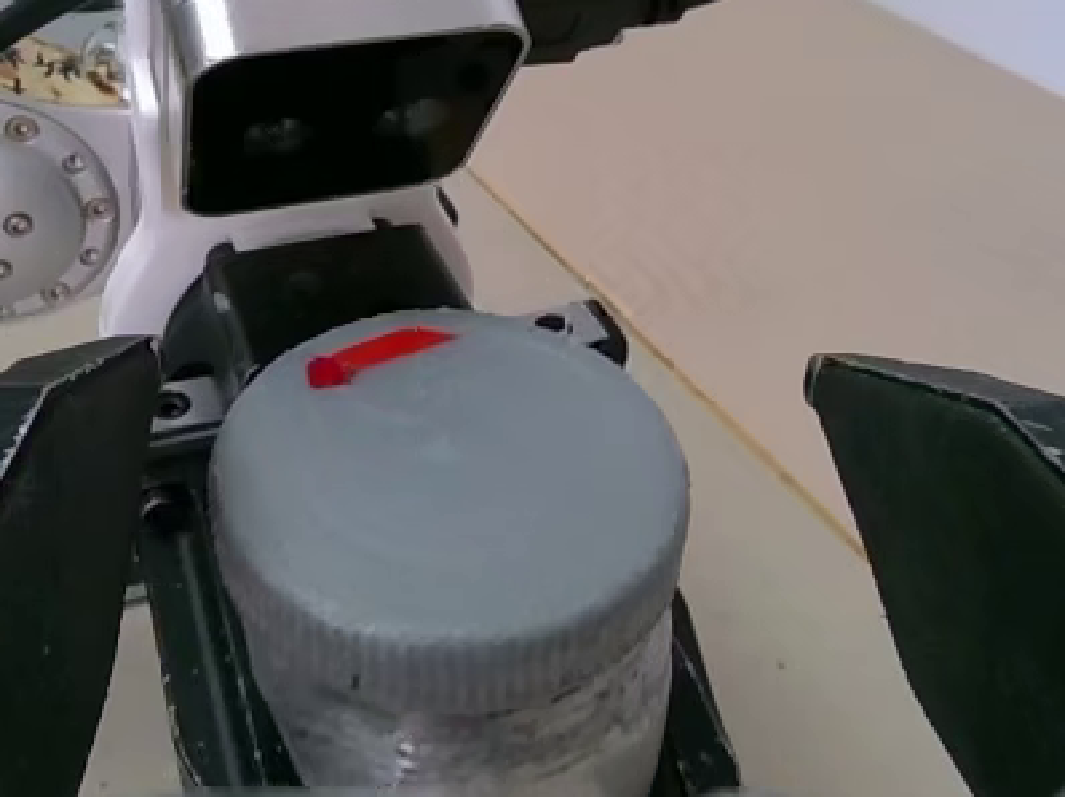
Give me the range from the camera to the grey ribbed lid near (450,533). Use inches. Digits only.
3.7
What would you say the width of the grey ribbed lid near (450,533) is (inches)? Digits only.
1.7
